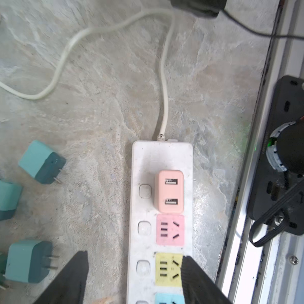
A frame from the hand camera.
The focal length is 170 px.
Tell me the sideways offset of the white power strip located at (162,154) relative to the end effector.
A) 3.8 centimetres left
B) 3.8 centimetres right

B) 3.8 centimetres right

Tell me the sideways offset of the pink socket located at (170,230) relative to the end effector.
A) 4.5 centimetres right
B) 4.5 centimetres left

A) 4.5 centimetres right

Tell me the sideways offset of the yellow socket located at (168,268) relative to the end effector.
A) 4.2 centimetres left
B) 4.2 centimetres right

B) 4.2 centimetres right

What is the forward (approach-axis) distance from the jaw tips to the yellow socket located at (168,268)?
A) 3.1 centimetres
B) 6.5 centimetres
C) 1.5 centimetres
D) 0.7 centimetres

B) 6.5 centimetres

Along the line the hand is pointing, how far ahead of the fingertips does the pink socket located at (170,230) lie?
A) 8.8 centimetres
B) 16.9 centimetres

A) 8.8 centimetres

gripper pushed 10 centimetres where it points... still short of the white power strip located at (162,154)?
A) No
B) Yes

B) Yes

